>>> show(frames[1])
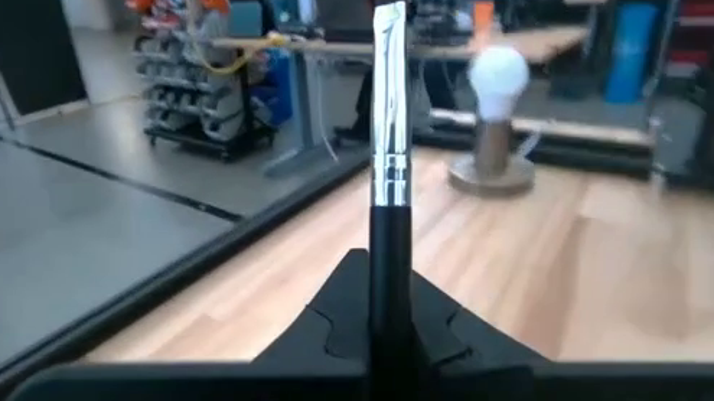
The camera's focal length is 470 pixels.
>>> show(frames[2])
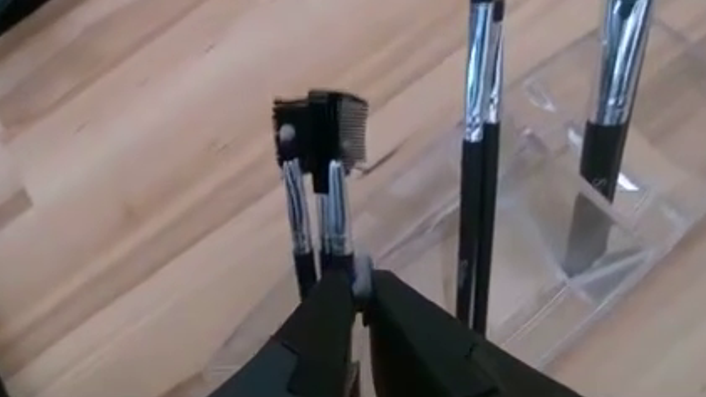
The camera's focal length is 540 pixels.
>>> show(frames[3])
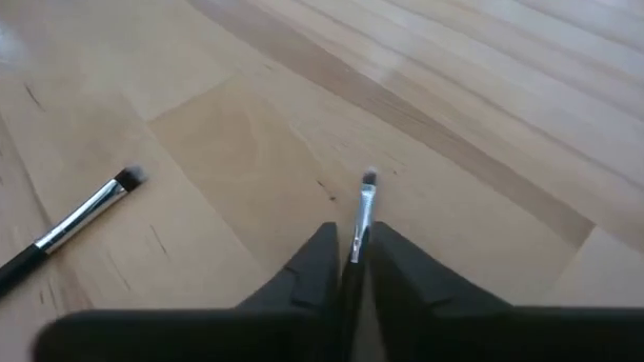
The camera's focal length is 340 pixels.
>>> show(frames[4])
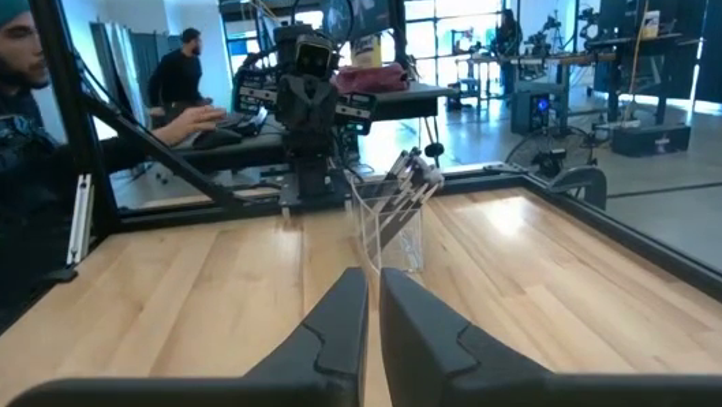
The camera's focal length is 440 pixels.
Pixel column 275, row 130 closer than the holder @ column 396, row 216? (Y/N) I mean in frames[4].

N

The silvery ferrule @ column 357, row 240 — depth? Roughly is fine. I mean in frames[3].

From the look of it, the silvery ferrule @ column 357, row 240 is 0.1 m from the camera.

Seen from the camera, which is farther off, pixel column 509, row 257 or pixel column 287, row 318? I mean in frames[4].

Of pixel column 509, row 257 and pixel column 287, row 318, the more distant from the viewpoint is pixel column 509, row 257.

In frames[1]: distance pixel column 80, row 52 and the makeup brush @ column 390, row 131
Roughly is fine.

Pixel column 80, row 52 and the makeup brush @ column 390, row 131 are 5.3 m apart.

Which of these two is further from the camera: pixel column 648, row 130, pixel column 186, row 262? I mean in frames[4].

Ranking pixel column 648, row 130 and pixel column 186, row 262 by depth, the farther comes out as pixel column 648, row 130.

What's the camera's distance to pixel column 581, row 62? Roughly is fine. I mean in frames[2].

From the lens, pixel column 581, row 62 is about 0.3 m away.

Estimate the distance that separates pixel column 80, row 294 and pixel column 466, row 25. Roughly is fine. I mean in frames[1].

Measured in 3D, the distance from pixel column 80, row 294 to pixel column 466, row 25 is 2.0 m.

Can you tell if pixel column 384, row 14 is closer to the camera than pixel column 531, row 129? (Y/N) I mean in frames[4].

Y

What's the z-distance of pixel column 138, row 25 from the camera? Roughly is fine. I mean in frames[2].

The picture puts pixel column 138, row 25 at a depth of 0.3 m.

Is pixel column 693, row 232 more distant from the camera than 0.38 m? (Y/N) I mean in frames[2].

N

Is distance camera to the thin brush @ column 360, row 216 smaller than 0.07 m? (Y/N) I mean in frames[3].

N

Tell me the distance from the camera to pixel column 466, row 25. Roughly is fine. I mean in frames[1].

Measured from the camera, pixel column 466, row 25 is 2.1 m away.

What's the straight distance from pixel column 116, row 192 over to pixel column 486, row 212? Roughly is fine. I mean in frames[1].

The actual distance between pixel column 116, row 192 and pixel column 486, row 212 is close to 2.7 m.

